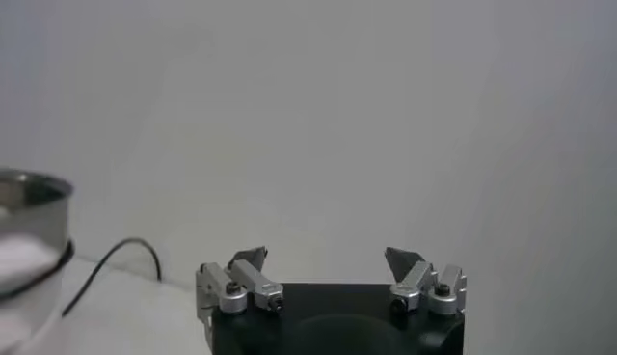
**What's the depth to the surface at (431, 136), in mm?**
460 mm

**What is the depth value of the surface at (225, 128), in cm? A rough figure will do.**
54 cm

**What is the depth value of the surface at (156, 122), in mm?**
580 mm

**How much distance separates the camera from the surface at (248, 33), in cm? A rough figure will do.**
52 cm

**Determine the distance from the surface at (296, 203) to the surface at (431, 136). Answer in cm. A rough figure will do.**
23 cm

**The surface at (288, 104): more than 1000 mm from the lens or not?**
No

